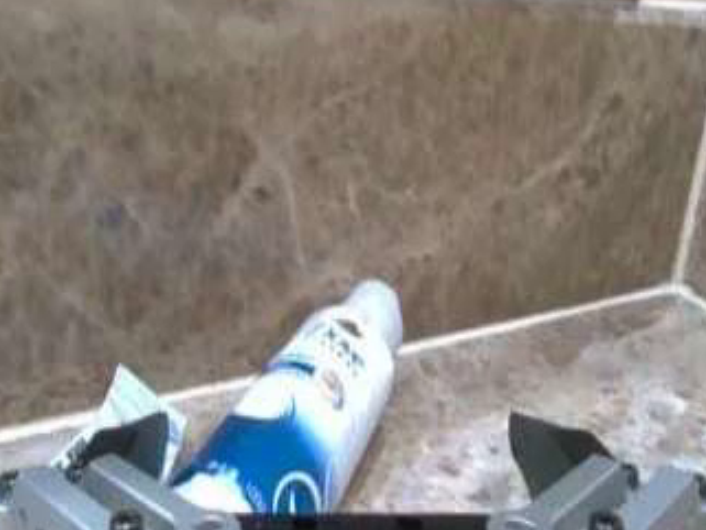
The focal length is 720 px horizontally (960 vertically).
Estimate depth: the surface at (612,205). 38.3 centimetres
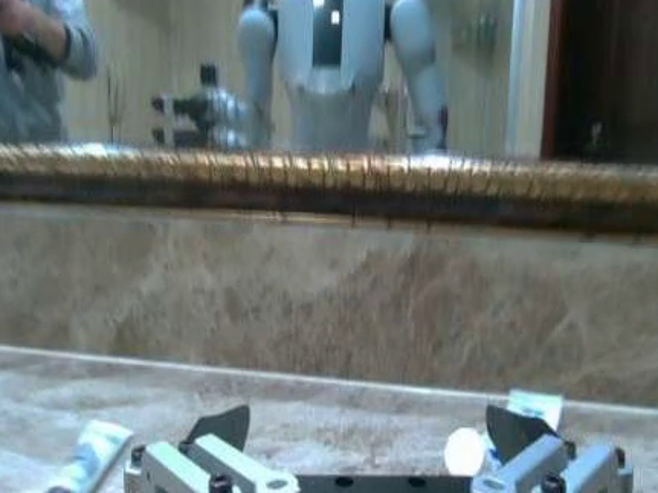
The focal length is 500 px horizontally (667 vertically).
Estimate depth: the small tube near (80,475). 35.5 centimetres
